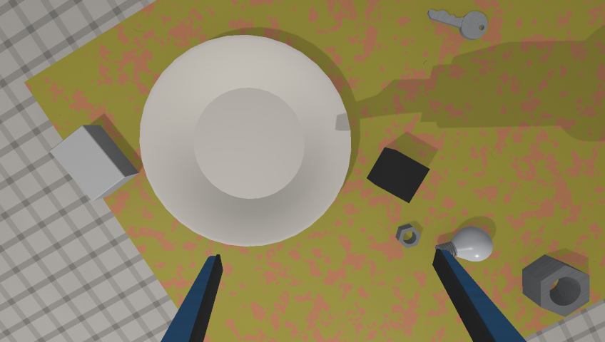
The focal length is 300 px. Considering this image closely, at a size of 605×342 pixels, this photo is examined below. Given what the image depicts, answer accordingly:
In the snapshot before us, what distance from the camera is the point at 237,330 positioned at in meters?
0.264

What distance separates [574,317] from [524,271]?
0.229 feet

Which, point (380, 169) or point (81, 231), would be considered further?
point (81, 231)

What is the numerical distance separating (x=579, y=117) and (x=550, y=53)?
57 mm

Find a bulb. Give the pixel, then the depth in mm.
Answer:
(469, 244), 229 mm

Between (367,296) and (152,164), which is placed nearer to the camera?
(152,164)

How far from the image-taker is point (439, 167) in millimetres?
244

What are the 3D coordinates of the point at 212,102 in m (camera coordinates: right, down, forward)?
(-0.068, -0.053, 0.232)

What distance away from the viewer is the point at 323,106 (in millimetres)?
223

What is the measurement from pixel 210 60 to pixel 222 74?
12 mm

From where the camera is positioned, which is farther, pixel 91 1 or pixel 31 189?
pixel 31 189

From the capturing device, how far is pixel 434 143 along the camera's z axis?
24.2cm

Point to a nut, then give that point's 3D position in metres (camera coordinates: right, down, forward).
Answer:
(412,240), at (0.090, 0.057, 0.249)

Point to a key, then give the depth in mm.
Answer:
(463, 23), 225 mm

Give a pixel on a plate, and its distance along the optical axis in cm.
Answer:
(245, 140), 23.6 cm

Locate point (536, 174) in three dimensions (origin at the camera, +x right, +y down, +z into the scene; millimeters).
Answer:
(190, 3, 246)

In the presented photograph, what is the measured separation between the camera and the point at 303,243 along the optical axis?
0.253 metres

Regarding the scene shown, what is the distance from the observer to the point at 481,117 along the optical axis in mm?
239

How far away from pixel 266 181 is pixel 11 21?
22.5 centimetres

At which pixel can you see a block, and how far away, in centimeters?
(397, 174), 21.6 centimeters

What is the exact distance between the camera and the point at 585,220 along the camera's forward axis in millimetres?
252

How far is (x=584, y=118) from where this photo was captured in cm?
24.0
